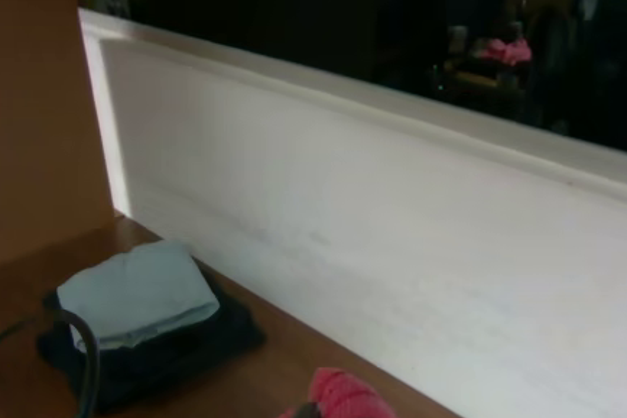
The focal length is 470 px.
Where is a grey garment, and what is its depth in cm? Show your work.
Location: (139, 295)
Edge pixels: (82, 317), (199, 272)
Span in the image = √((199 − 82)² + (317 − 272)²) = 125 px
Real span ≈ 17.7 cm
Distance from the camera = focal length × real span / span in the image = 470 × 17.7 / 125 = 66.6 cm
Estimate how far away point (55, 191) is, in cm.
88.1
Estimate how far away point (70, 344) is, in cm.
65.5
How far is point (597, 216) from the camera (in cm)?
44.3
